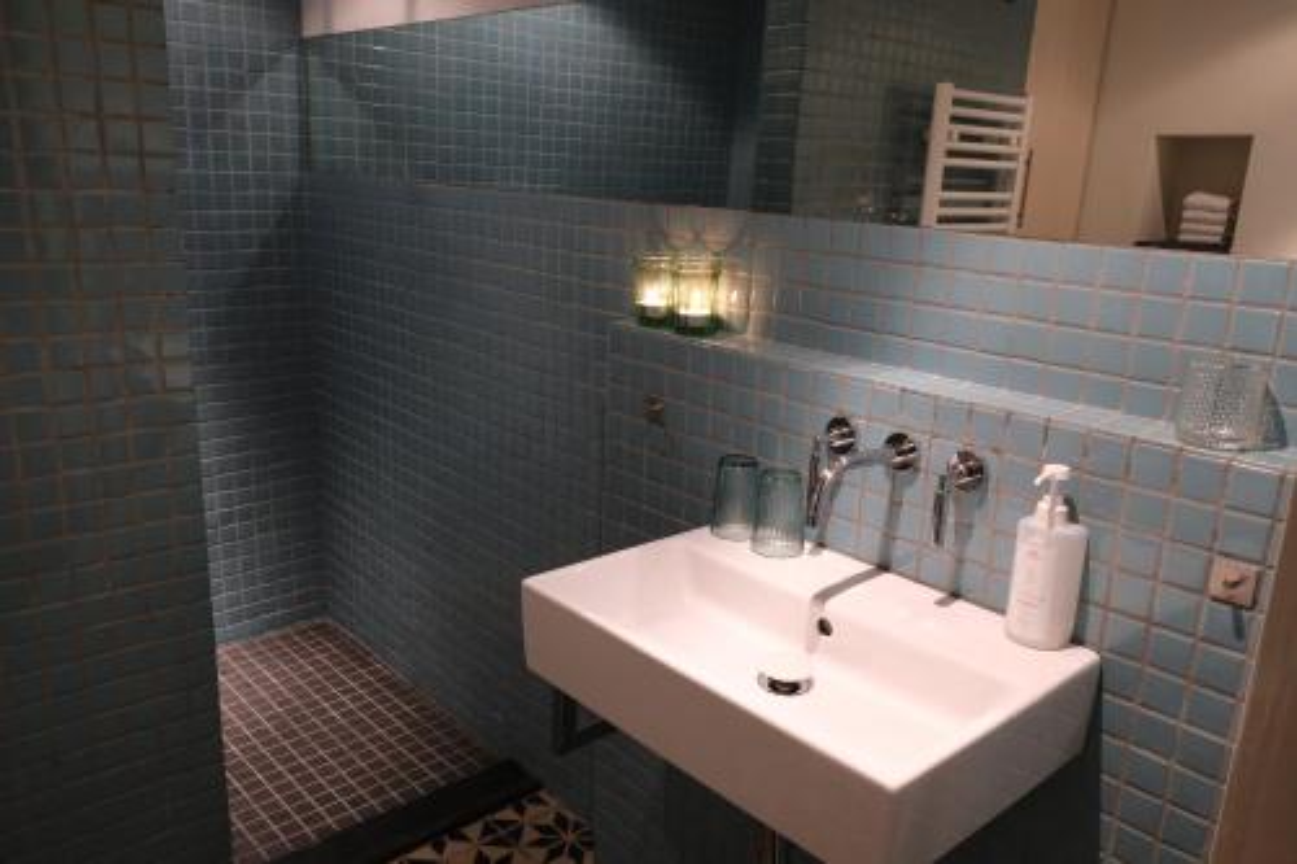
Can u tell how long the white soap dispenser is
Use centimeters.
17 cm
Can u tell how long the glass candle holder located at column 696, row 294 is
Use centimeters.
9 cm
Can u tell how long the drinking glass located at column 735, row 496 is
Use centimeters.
9 cm
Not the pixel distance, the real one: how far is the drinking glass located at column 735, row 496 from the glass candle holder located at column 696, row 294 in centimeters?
25 cm
